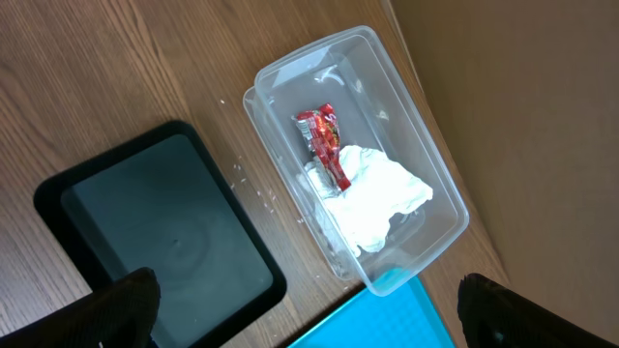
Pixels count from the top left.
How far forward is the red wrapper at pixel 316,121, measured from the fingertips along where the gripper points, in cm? 38.7 cm
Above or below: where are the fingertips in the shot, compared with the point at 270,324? above
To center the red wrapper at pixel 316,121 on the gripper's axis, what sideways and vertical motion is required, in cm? 0.8 cm to the right, 6.4 cm down
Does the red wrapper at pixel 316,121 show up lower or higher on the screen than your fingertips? higher
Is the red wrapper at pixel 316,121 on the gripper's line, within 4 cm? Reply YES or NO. NO
